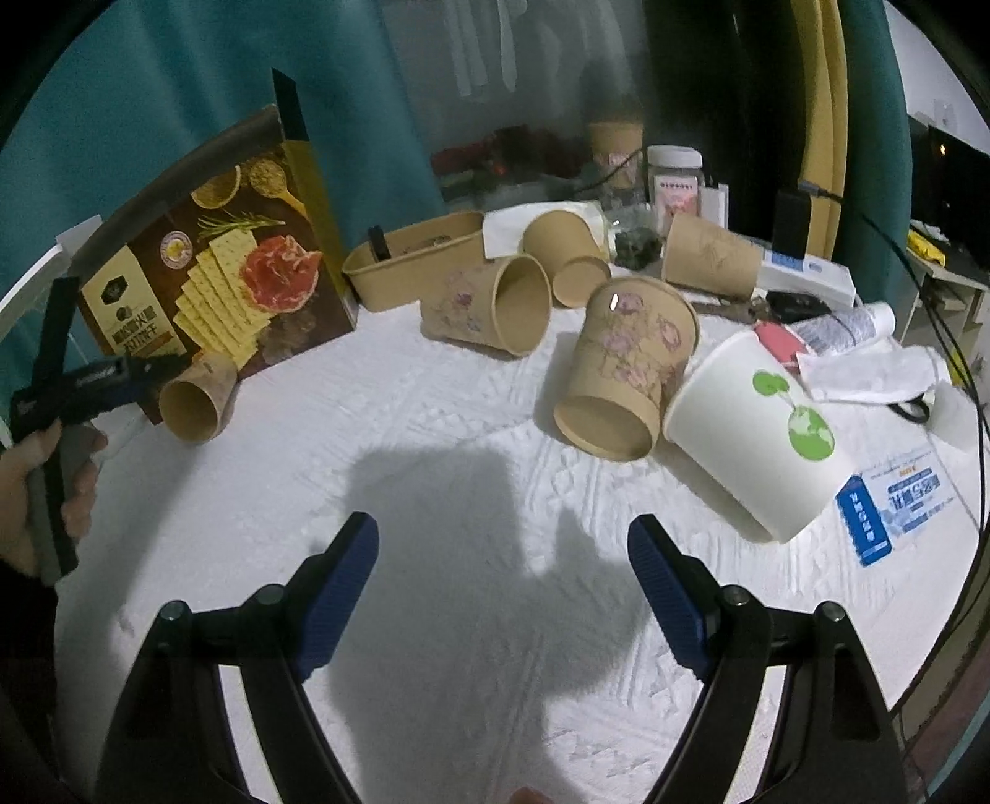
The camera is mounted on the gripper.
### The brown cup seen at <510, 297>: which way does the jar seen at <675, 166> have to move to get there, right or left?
left

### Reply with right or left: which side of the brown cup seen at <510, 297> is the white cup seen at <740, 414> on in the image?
right

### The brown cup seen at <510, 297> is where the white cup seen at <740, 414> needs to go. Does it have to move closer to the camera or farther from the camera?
farther

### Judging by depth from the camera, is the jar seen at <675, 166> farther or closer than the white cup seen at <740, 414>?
farther

